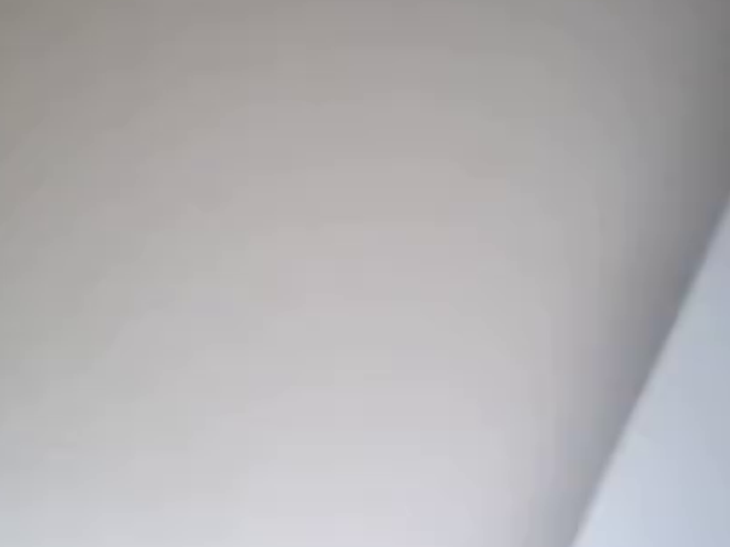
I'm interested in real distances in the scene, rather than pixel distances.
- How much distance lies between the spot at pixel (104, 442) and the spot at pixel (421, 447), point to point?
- About 12.7 cm
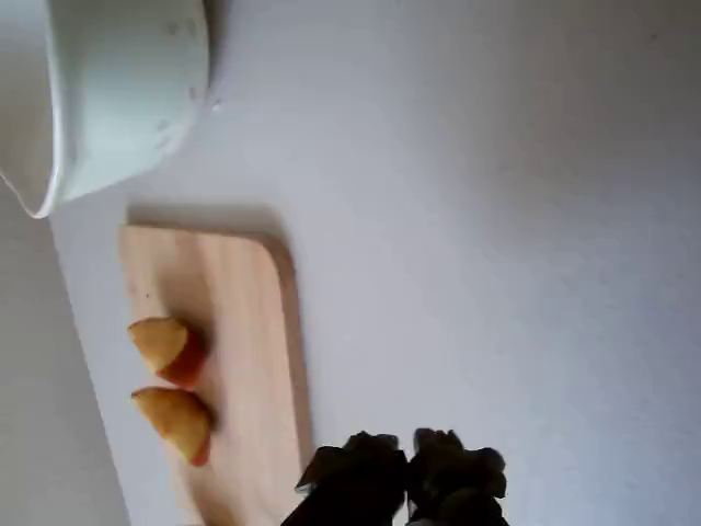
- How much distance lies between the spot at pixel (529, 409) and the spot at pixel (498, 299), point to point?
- About 3.4 cm
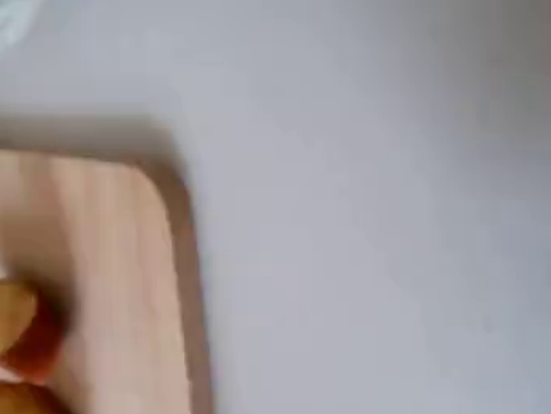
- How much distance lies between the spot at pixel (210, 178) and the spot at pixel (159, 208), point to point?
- About 1.7 cm
